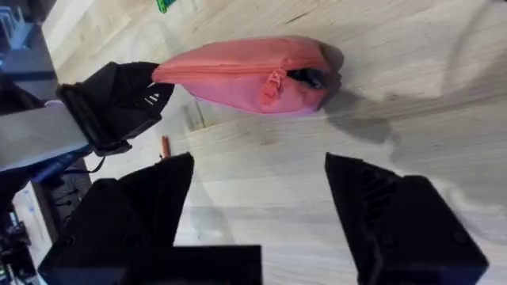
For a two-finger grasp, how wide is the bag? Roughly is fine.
Edge to edge, the bag spans 3 inches.
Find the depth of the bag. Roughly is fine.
From the viewpoint of this photo, the bag is 11 inches away.
